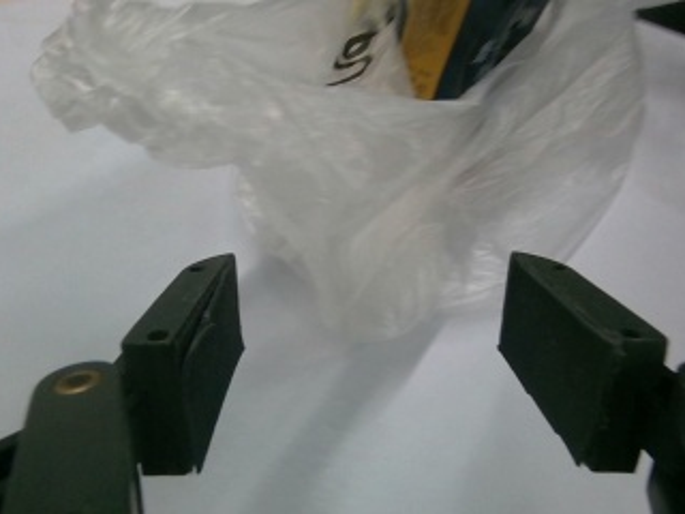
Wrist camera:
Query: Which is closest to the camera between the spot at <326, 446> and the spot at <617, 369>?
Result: the spot at <617, 369>
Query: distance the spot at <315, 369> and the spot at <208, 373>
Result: 105 millimeters
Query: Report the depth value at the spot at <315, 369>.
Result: 181 millimeters
